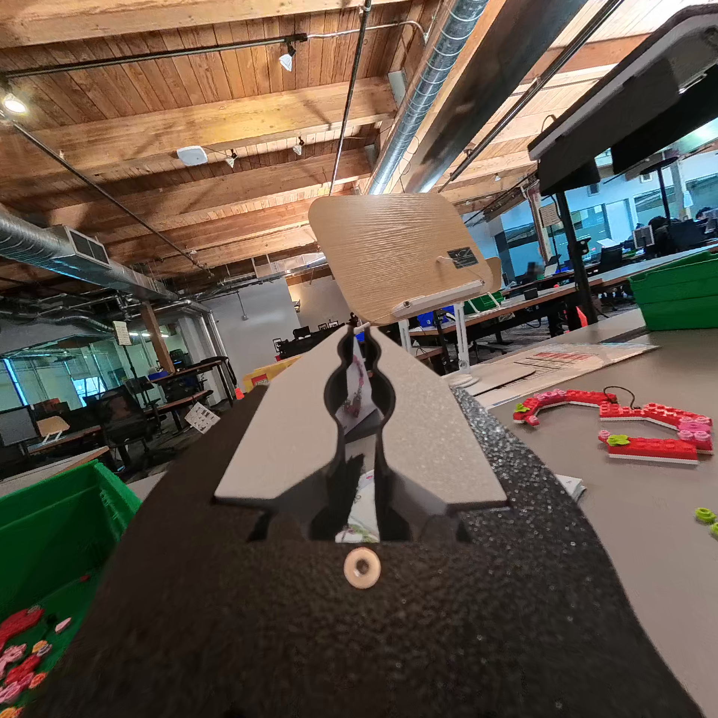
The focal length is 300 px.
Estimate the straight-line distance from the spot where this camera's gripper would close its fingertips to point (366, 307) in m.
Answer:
0.302

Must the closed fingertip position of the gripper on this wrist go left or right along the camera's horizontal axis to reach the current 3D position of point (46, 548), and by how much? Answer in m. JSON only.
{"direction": "left", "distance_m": 0.292}

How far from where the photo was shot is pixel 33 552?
10.85 inches

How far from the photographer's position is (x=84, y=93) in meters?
2.527

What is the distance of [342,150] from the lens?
4.409 meters

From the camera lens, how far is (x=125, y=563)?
0.054m

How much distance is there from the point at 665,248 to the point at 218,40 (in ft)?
19.065

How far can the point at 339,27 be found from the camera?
8.543 feet

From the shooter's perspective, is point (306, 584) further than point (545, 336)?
No

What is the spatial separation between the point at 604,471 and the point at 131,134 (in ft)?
13.616

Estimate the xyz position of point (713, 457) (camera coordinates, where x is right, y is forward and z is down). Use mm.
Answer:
(246, 209, 69)

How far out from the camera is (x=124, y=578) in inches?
2.03

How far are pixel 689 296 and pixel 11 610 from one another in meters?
0.892

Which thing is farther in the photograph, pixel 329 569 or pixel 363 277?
pixel 363 277

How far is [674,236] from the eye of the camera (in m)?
3.864

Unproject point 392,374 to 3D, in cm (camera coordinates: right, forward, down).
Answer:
(1.1, 10.1, 0.5)

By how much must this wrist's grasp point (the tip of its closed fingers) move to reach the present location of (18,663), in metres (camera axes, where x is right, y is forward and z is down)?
(-0.237, 0.057, 0.227)

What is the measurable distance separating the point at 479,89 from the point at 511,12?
545 millimetres

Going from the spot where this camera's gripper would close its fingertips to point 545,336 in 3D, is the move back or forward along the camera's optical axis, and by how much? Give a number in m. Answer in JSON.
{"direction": "forward", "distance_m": 4.337}

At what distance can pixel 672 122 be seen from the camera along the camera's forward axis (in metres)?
0.575

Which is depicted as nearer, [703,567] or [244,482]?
[244,482]

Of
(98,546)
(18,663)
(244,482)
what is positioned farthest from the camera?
(98,546)

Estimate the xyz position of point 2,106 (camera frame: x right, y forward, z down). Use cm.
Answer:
(-267.7, 225.9, -189.2)

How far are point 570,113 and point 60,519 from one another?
0.936 m

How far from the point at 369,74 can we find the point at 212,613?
4418mm

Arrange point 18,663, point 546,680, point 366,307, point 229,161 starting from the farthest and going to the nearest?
point 229,161 → point 366,307 → point 18,663 → point 546,680

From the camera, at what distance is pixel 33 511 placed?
11.10 inches
